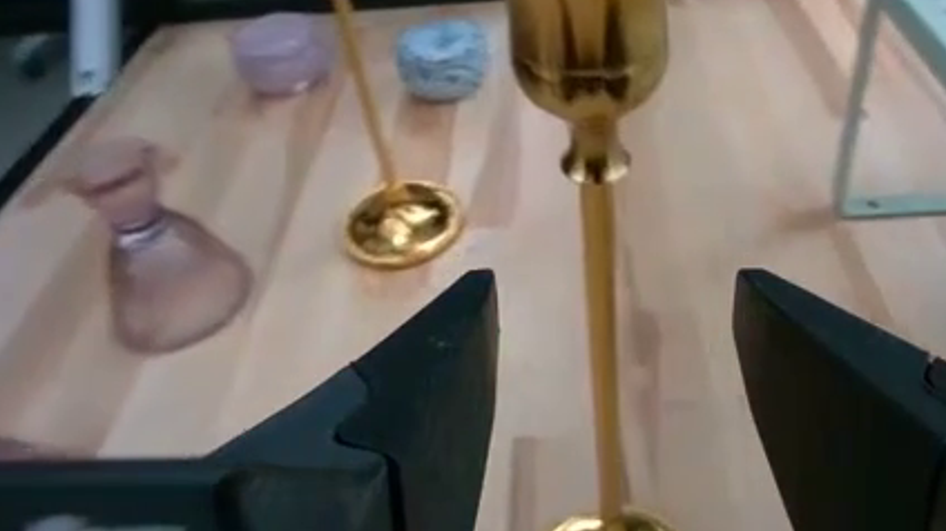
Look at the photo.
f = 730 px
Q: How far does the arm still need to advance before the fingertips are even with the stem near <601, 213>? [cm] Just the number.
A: 2.0
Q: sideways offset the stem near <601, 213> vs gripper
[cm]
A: left by 0.4
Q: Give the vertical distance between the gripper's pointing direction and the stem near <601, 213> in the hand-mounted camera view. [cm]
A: up by 0.7
